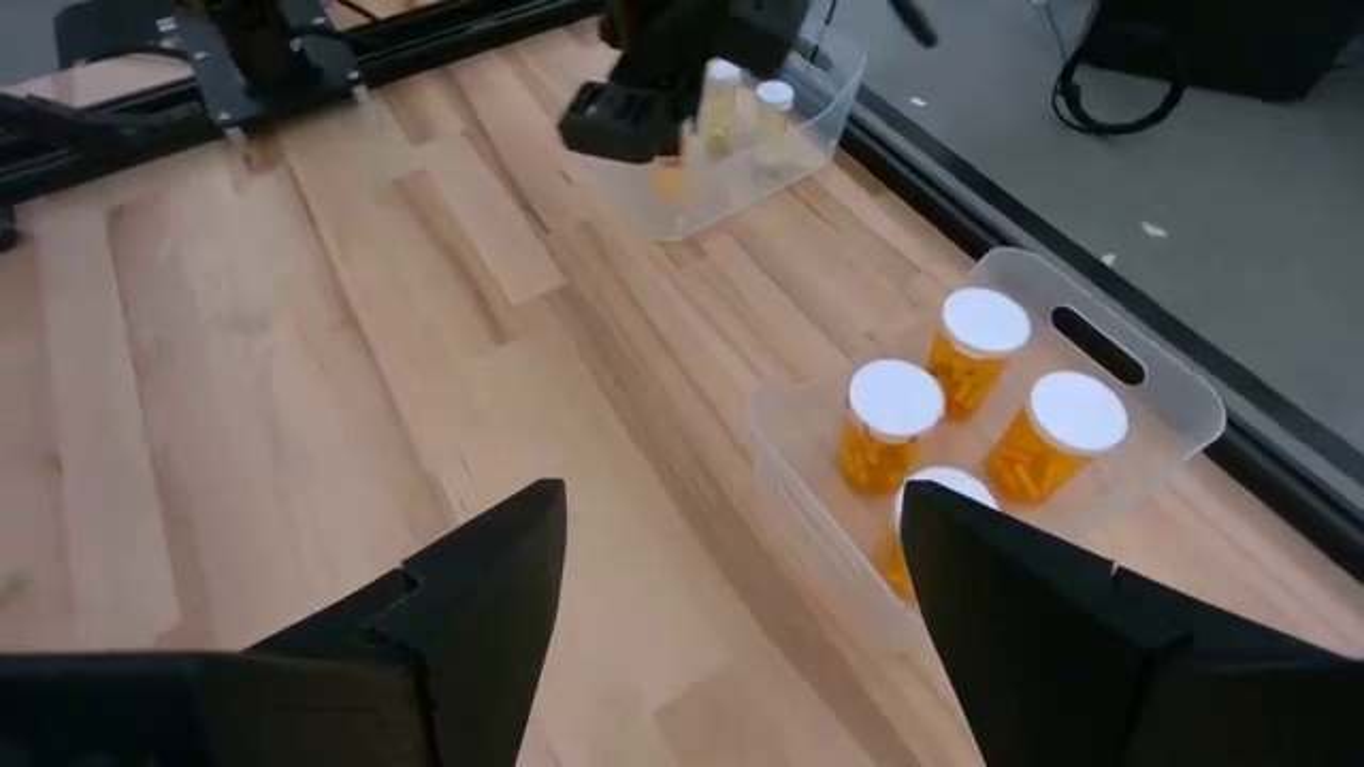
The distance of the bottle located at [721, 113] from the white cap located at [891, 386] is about 12 inches.
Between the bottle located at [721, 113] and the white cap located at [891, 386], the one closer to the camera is the white cap.
